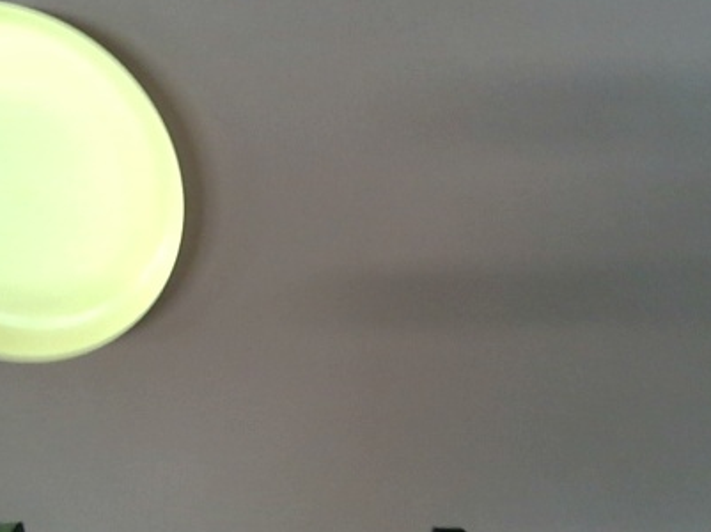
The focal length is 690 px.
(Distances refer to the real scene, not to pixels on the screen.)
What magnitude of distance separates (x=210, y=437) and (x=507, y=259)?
20.5 centimetres

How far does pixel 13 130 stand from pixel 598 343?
340 millimetres

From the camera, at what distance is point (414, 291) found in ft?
1.271

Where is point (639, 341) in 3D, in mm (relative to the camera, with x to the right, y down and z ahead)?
(161, 43, 408)

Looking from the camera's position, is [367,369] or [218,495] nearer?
[367,369]

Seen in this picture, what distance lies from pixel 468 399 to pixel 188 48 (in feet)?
0.826

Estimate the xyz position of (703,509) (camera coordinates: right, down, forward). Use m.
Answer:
(0.221, 0.157, 0.456)

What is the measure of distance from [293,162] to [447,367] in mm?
150

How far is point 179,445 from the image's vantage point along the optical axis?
41.5cm

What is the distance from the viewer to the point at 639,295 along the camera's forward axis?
0.397 meters

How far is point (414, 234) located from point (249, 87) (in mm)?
116

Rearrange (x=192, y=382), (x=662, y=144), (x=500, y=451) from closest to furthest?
1. (x=662, y=144)
2. (x=192, y=382)
3. (x=500, y=451)

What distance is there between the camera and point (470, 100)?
352 millimetres

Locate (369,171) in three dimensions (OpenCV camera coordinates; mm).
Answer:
(6, -49, 361)

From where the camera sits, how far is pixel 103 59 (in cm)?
31.9

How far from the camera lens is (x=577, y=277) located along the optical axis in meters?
0.391

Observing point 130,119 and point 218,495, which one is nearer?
point 130,119

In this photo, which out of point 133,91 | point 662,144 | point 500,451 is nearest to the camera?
point 133,91

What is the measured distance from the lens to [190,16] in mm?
327

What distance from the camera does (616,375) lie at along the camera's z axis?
1.361 feet

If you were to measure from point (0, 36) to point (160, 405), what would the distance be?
8.66 inches

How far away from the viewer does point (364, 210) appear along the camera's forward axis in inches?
14.50
